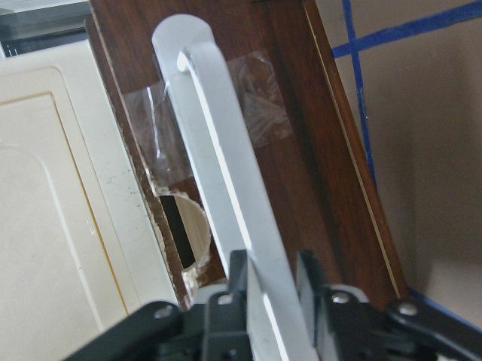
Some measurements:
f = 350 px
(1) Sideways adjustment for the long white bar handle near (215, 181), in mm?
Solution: left by 27 millimeters
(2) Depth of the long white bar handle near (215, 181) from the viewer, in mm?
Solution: 171 millimeters
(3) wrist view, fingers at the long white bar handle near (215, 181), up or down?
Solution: up
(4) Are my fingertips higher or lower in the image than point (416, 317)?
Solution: higher
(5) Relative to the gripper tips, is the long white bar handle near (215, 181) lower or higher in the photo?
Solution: higher
